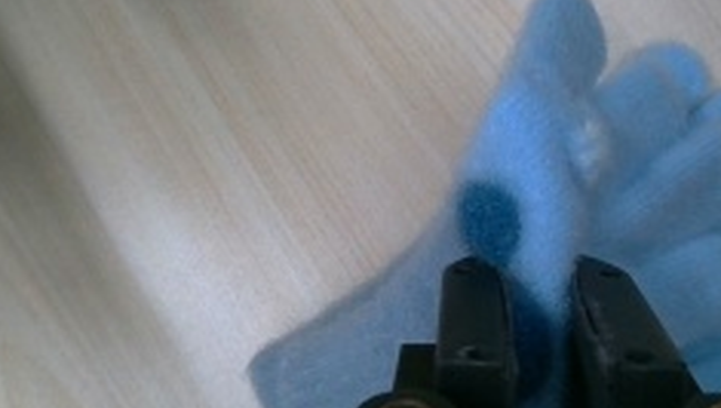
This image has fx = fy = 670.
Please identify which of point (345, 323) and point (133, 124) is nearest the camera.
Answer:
point (345, 323)
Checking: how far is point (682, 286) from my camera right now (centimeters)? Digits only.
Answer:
11.6
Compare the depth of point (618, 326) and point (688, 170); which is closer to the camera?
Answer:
point (618, 326)
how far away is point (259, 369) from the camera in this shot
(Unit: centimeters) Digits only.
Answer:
16.2
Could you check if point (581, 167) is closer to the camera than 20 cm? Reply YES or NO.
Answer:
YES
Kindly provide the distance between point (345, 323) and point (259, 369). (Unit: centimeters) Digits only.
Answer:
2.7
